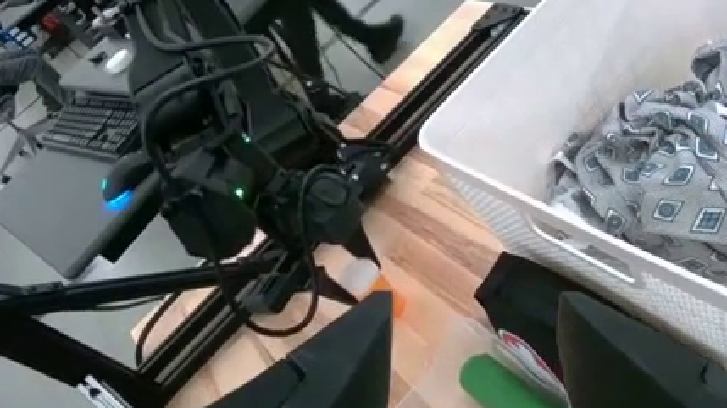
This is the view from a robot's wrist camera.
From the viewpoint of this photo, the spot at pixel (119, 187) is 1015 mm away.
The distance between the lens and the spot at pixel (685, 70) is 554 mm.
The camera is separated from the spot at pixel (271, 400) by 65 mm.
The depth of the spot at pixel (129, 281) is 654 mm.
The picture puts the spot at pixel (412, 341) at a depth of 577 mm.
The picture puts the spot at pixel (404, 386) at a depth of 547 mm.
